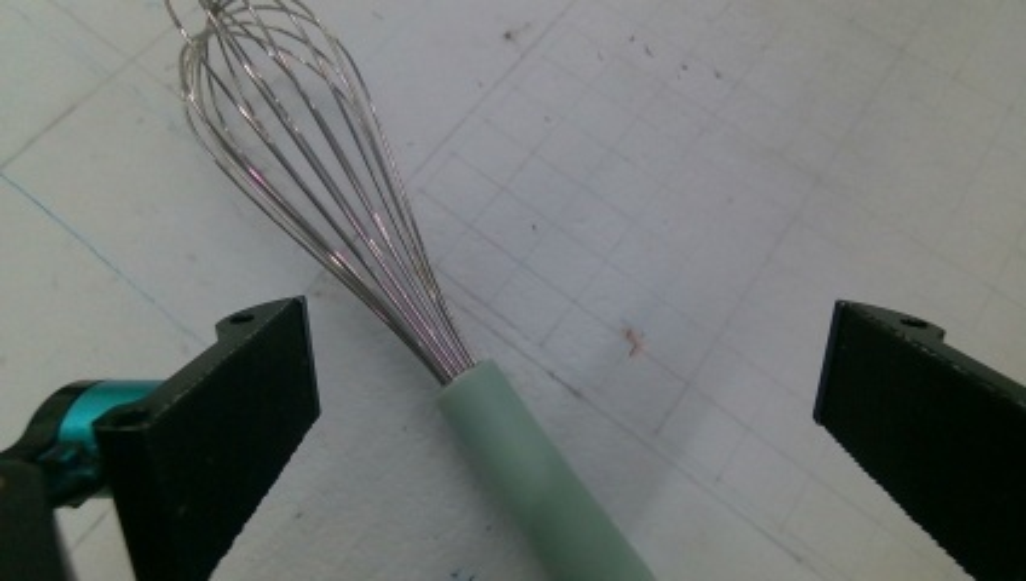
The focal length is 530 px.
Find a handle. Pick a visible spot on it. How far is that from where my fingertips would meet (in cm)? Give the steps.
Where the fingertips would meet: pixel (558, 325), depth: about 11.4 cm
Handle: pixel (533, 485), depth: about 14.7 cm
Forward = object depth - fingertip depth = 14.7 - 11.4 = 3.3 cm
Right of the fingertips: about -0.4 cm
Down from the fingertips: about 4.7 cm
Total distance = sqrt(forward^2 + right^2 + down^2) = sqrt(3.3^2 + (-0.4)^2 + 4.7^2) = 5.8 cm
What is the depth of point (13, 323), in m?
0.18
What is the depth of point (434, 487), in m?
0.17
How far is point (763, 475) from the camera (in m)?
0.17
